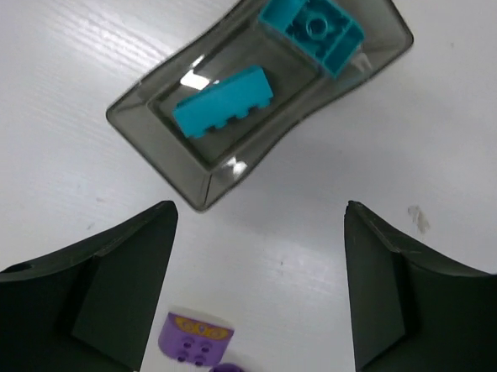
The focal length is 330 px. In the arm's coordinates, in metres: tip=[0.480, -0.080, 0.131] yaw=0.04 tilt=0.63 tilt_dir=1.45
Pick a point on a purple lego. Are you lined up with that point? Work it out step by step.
Purple lego: at (198, 343)
Spot straight below the gripper: (239, 157)
Offset right in the image ≈ -0.037 m
Offset up in the image ≈ -0.161 m
Image right, in the arm's axes = (cos(yaw), sin(yaw)) = (cos(0.04), sin(0.04)) = (0.999, 0.040)
Image up, in the arm's axes = (-sin(yaw), cos(yaw)) = (-0.040, 0.999)
Move = offset right * image right + offset up * image up = -0.037 * (0.999, 0.040) + (-0.161) * (-0.040, 0.999) = (-0.031, -0.162) m
Goal = tip + move = (0.480, -0.080) + (-0.031, -0.162) = (0.449, -0.242) m
Length of the move = sqrt((-0.031)^2 + (-0.162)^2) = 0.165 m
Lined up (within 0.02 m)? 0.165 >= 0.02, so no
